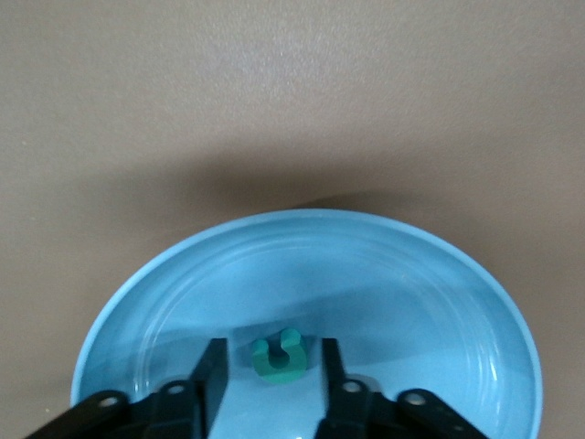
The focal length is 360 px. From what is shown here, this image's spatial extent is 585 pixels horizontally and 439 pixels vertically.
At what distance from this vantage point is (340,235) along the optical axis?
0.14 metres

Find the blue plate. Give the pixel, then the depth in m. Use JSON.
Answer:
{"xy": [411, 293], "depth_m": 0.155}

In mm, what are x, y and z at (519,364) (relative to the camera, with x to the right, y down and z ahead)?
(94, 59, 147)

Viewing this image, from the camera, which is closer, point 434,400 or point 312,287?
point 434,400

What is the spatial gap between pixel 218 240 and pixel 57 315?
9.3cm

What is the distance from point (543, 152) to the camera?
0.14 m

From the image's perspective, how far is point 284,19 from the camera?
13.0cm

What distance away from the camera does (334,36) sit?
0.13 m

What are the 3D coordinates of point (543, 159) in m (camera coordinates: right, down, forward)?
(0.103, -0.027, 0.146)

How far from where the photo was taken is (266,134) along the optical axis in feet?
0.47

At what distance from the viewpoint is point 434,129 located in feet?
0.47

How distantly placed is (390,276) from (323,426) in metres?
0.08

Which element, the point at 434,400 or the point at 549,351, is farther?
the point at 549,351

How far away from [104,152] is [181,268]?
0.06m

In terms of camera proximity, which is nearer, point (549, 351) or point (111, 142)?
point (111, 142)

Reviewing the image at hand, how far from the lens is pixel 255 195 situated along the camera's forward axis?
14.9 centimetres

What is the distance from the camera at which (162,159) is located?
14.3cm

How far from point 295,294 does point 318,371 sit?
41 millimetres
